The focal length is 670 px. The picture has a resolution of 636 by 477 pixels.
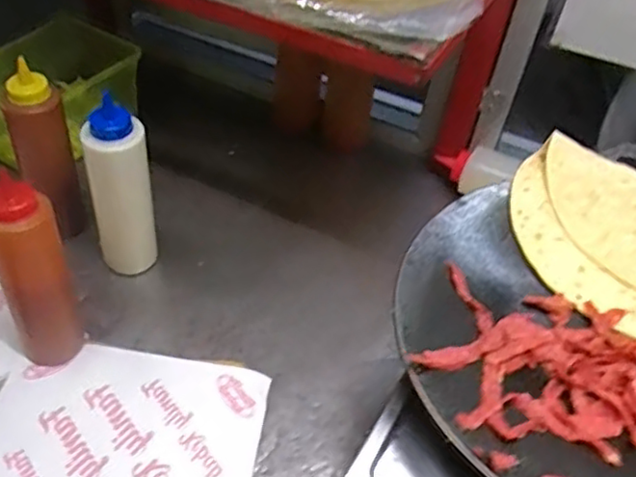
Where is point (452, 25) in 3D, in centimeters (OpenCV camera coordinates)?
(9.9, -15.9, 53.4)

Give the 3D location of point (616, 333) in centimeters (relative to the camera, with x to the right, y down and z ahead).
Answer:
(22.2, 7.3, 52.6)

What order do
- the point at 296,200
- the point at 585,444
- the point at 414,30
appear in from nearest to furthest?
the point at 585,444 → the point at 414,30 → the point at 296,200

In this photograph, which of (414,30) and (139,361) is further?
(139,361)

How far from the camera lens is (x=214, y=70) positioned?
3.332ft

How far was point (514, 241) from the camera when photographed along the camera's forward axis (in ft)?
1.911

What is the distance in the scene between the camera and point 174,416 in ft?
1.967

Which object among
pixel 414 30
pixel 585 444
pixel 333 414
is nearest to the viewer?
pixel 585 444

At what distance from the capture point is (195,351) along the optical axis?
0.658m

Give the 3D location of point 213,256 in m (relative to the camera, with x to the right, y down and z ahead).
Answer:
(-0.121, 0.021, 0.760)

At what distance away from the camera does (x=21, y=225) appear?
530 mm

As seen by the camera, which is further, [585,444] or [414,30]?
[414,30]

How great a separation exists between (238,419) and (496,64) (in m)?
0.498

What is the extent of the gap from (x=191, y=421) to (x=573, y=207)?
0.386m

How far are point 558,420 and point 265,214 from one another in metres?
0.488

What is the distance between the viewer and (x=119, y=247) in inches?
27.67

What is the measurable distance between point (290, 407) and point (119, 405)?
163 millimetres

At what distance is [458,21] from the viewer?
536mm

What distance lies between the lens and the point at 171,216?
0.771m

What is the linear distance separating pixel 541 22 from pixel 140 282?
1.687ft

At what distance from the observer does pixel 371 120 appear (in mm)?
920

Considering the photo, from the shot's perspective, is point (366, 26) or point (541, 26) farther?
point (541, 26)

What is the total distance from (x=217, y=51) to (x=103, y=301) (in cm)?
47.7
